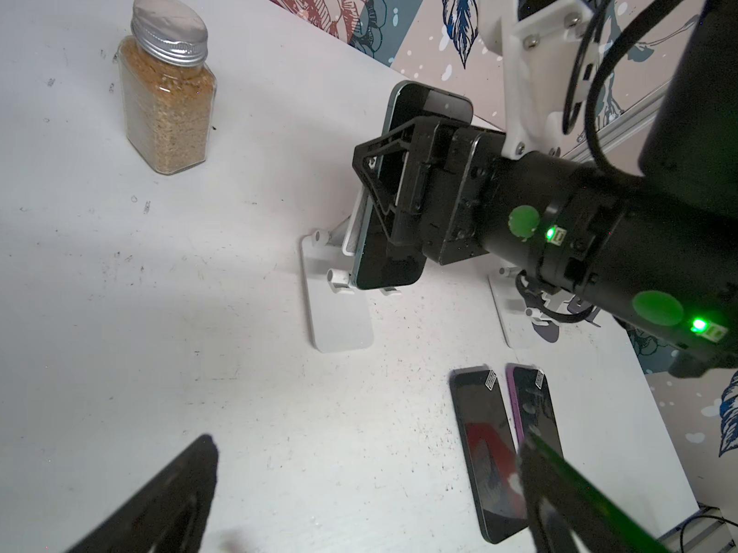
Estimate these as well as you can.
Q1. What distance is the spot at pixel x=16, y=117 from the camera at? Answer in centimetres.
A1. 23.0 centimetres.

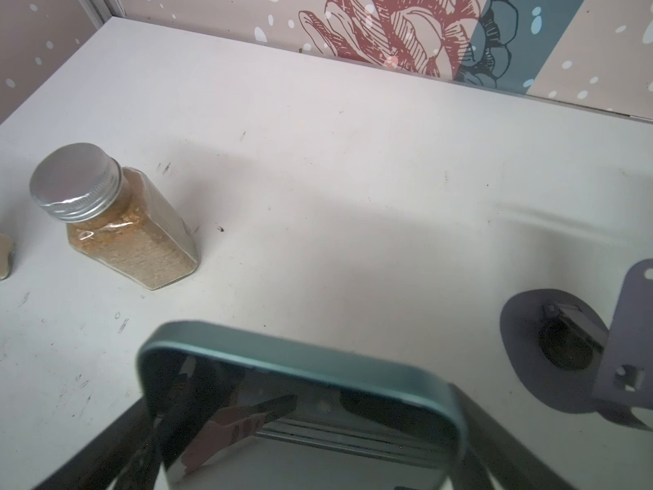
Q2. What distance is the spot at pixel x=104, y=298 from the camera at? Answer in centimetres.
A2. 22.6 centimetres.

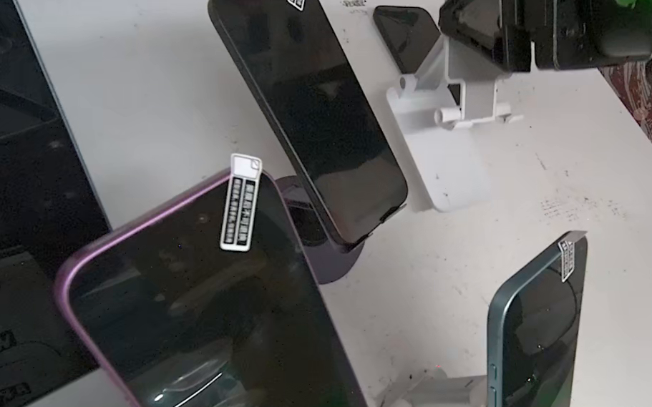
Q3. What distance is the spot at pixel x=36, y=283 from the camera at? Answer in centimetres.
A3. 21.3 centimetres.

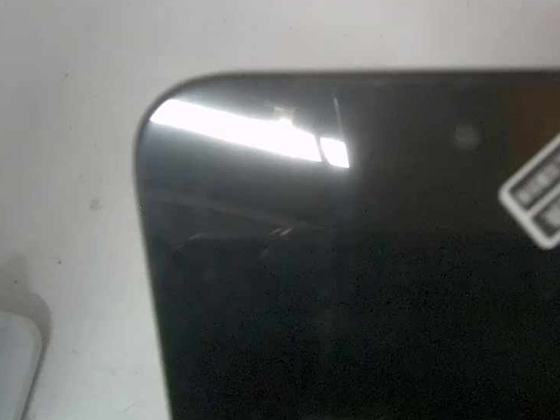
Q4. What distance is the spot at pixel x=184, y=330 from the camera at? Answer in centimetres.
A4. 8.1 centimetres.

